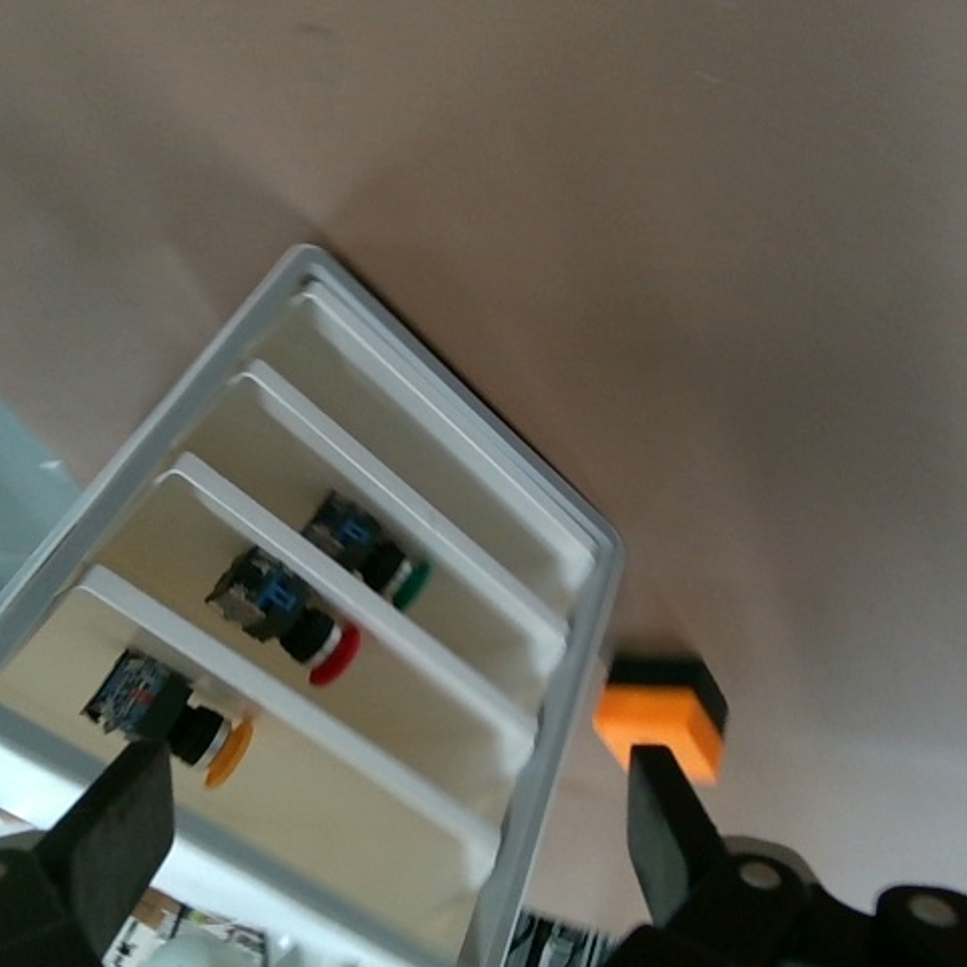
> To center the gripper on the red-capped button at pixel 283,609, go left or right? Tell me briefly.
Hmm, left.
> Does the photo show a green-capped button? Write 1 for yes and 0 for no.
1
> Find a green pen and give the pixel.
No green pen in view, so I can't say.
